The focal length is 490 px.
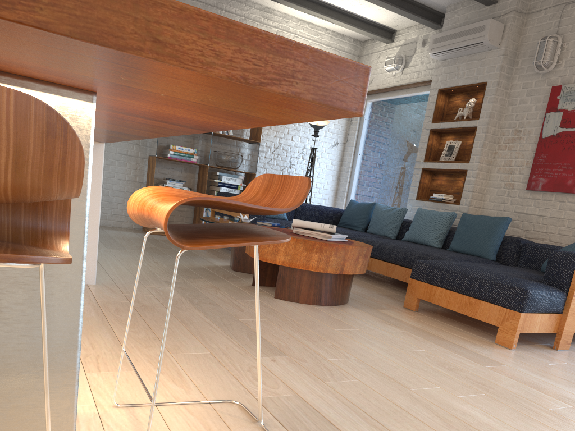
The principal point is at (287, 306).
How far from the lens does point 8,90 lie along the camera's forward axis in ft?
1.41

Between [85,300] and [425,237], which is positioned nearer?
[85,300]

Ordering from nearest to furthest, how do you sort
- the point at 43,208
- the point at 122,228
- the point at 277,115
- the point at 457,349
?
the point at 43,208 < the point at 277,115 < the point at 457,349 < the point at 122,228

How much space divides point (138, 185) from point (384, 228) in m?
3.10

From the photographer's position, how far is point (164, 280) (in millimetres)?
3475

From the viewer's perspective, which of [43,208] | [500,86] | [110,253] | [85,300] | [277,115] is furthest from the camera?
[500,86]

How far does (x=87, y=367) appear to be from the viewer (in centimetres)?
178

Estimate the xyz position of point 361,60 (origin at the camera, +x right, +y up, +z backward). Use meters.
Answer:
(1.07, 3.59, -7.12)

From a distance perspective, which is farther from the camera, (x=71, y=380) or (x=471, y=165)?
(x=471, y=165)

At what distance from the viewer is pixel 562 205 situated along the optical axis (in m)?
4.48

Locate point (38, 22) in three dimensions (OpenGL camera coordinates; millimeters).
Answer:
(-270, 309, -531)

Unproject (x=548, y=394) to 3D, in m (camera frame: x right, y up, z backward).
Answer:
(1.22, -0.41, -2.28)

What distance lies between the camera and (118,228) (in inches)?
240

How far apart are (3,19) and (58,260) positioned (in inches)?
10.2

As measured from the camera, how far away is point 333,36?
689 centimetres

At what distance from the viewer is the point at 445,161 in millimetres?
5478

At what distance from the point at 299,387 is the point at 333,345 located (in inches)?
25.9

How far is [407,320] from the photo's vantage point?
11.2 ft

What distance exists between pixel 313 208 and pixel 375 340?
151 inches

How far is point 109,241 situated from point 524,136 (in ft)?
13.9

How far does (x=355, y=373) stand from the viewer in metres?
2.16

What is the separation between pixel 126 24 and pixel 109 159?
5900 millimetres

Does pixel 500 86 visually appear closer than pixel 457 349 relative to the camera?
No
